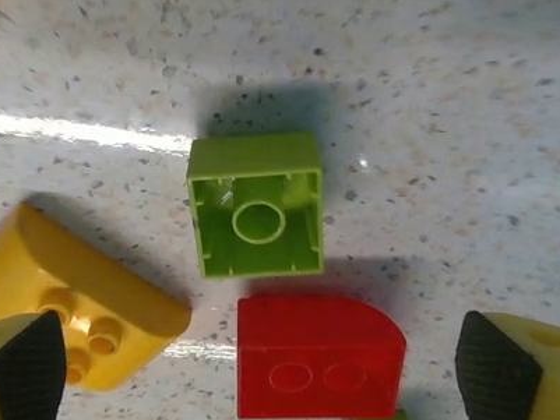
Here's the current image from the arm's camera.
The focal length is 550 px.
Leave the rightmost of the two items and take the other. Which one gets taken, the yellow brick located at [74, 299] or the red brick located at [321, 355]?
the yellow brick
The arm must reach the green brick located at [254, 204], starting from the yellow brick located at [74, 299]; which direction across the image is that, right or left?
right
